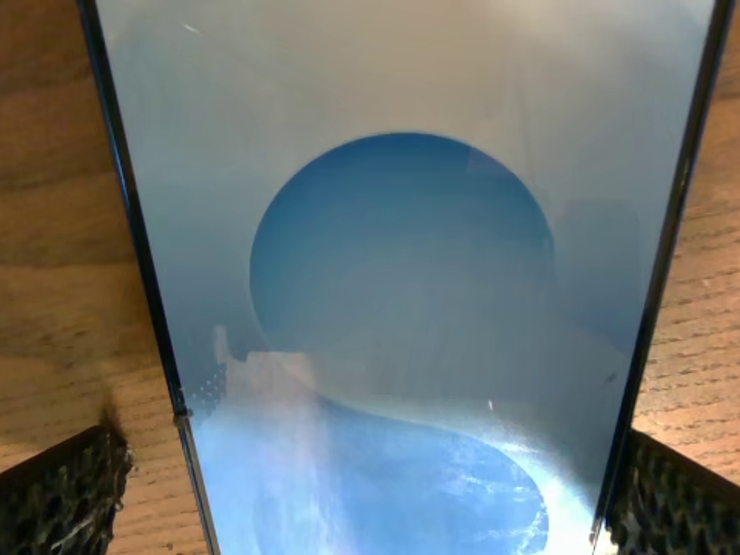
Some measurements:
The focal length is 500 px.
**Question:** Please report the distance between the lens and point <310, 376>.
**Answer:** Depth: 0.082 meters.

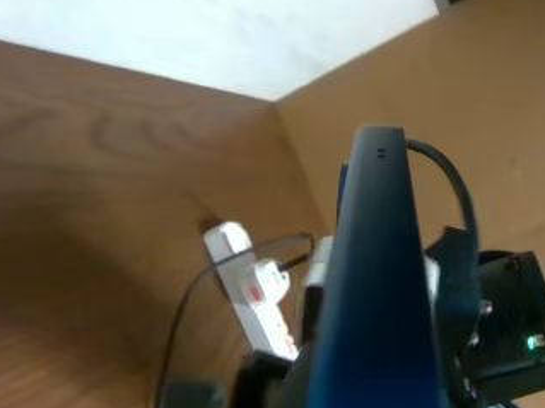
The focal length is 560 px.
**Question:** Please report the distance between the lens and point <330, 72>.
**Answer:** Depth: 1.036 meters.

